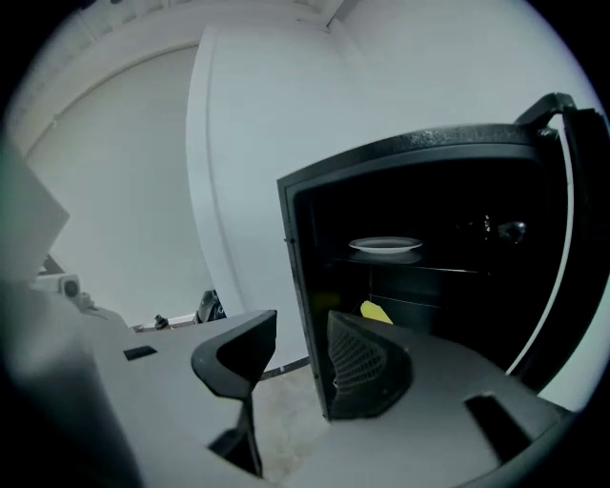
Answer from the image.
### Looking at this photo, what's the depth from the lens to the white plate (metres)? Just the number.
0.318

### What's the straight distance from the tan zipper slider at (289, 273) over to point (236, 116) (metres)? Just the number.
Tan zipper slider not visible

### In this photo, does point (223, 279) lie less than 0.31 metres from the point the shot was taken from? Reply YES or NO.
NO

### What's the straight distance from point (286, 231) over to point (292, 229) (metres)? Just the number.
0.017

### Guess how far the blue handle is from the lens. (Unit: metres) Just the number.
Not in frame

